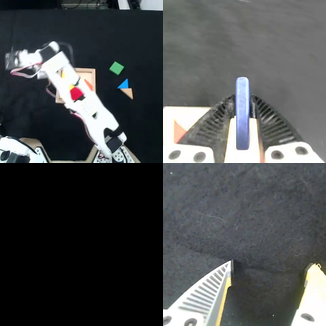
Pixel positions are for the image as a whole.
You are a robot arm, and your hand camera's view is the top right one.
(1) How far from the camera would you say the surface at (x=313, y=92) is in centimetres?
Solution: 20.1
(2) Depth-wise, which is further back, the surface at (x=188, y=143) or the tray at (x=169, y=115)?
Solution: tray at (x=169, y=115)
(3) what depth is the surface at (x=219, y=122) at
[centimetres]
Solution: 9.8
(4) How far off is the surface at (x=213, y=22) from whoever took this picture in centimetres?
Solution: 15.2
